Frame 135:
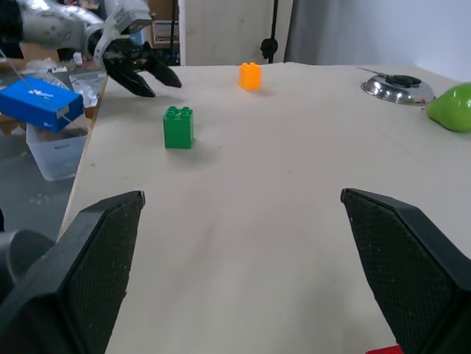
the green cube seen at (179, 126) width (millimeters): 34
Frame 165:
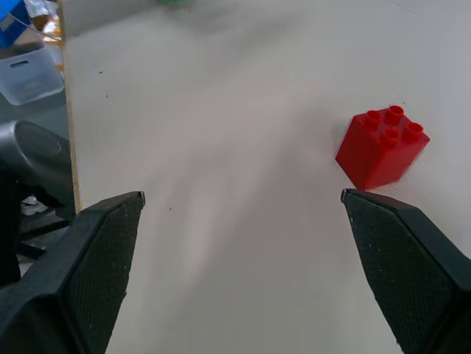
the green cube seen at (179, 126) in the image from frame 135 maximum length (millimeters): 48
